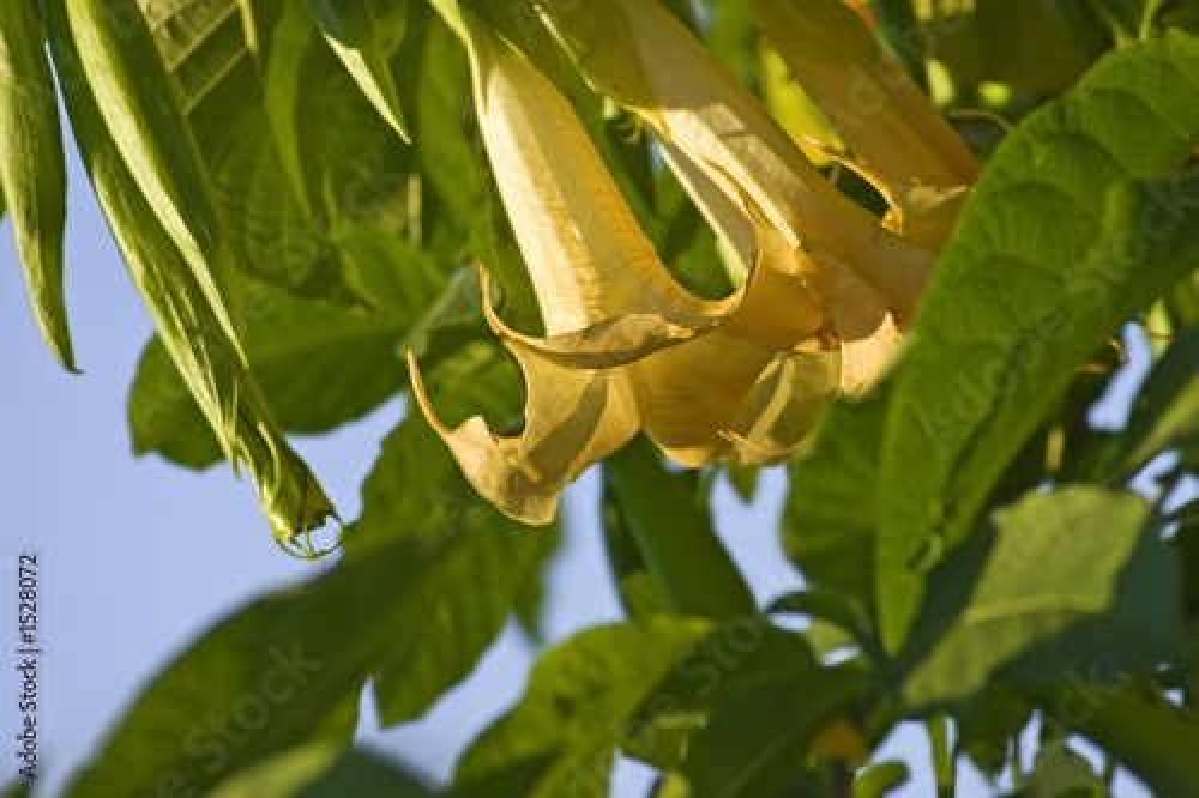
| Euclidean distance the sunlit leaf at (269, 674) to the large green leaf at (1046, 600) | 282mm |
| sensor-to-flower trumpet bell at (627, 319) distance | 943mm |
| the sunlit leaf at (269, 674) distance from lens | 873mm |
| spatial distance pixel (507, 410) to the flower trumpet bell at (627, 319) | 381mm |
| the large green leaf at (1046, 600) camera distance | 810mm |
